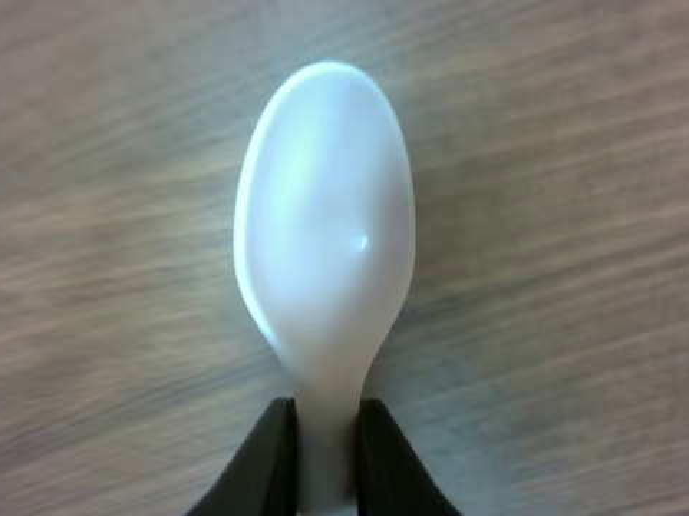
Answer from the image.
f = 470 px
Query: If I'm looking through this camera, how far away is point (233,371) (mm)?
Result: 165 millimeters.
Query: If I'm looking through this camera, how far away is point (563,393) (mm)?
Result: 163 millimeters.
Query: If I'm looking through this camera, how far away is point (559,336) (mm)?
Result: 160 millimeters.
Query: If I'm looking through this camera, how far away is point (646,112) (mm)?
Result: 147 millimeters.
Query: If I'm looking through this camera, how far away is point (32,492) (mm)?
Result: 175 millimeters.
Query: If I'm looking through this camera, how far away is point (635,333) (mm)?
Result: 159 millimeters.
